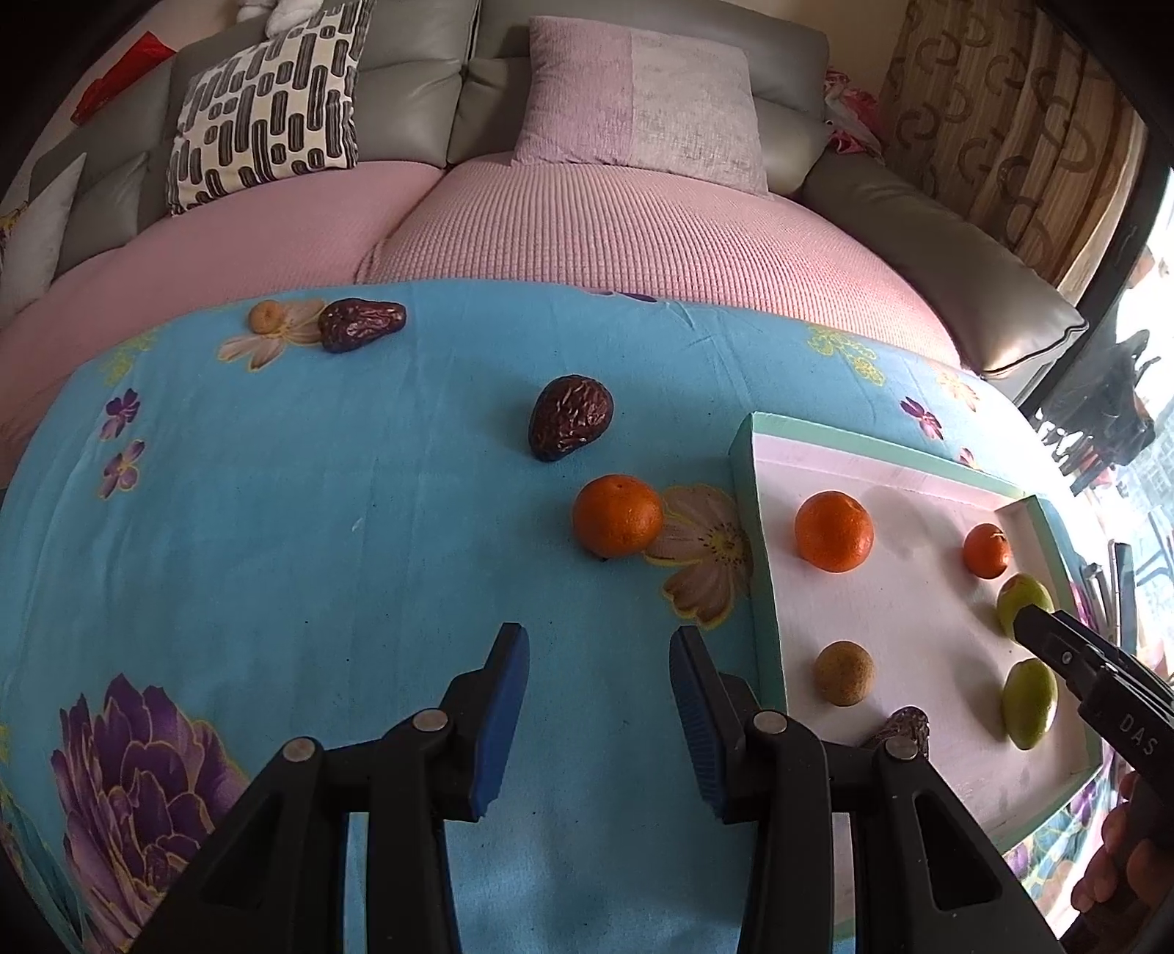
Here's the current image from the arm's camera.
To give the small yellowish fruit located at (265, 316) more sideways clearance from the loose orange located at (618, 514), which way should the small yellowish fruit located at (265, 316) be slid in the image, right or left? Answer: Left
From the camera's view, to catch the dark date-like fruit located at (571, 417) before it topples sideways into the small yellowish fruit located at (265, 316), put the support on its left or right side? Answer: Left
